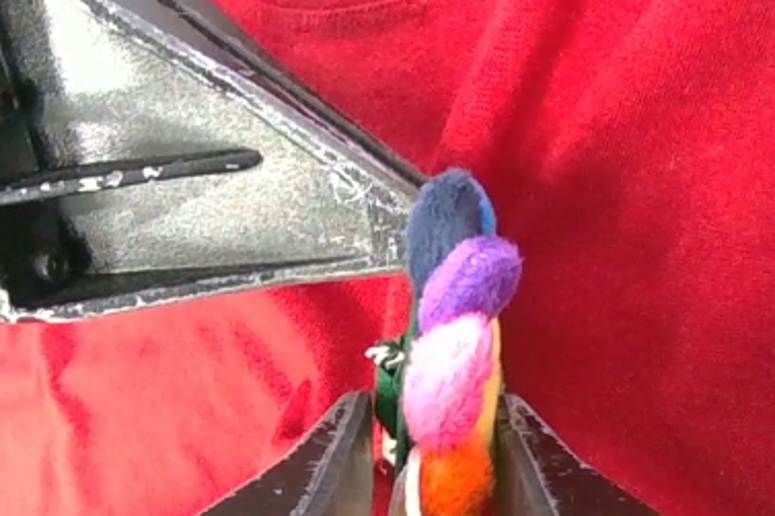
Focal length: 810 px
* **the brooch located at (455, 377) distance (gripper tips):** 3.6 centimeters
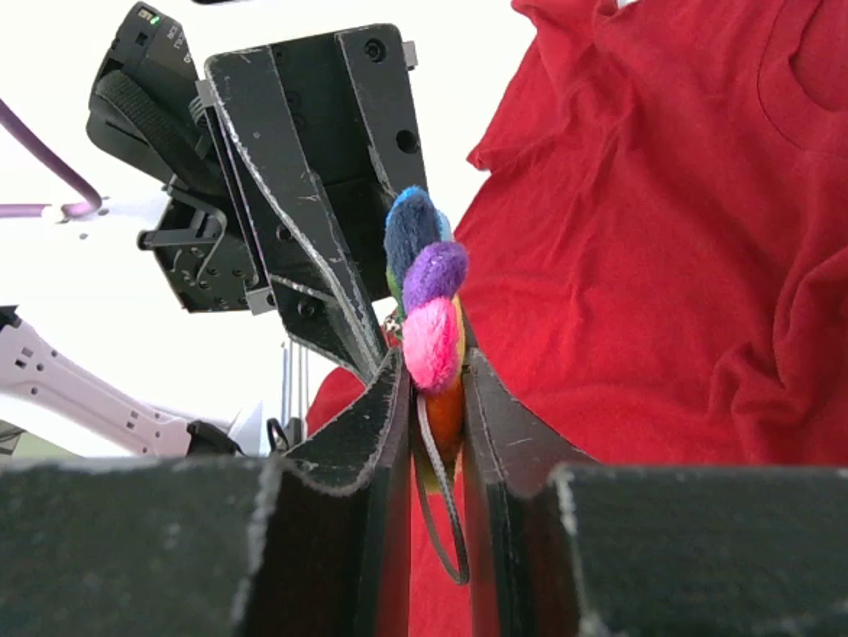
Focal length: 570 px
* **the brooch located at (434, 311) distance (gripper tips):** 3.9 centimeters
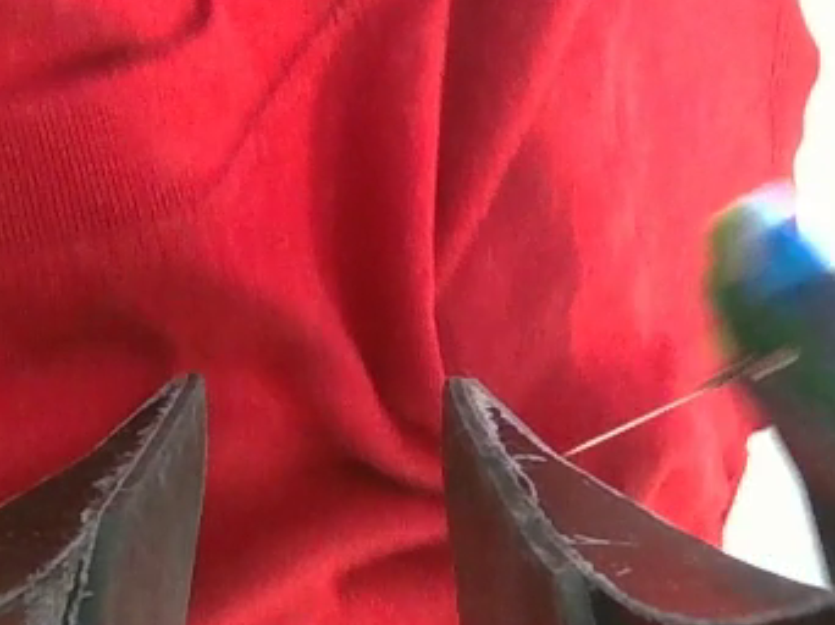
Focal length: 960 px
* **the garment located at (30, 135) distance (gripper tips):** 5.9 centimeters
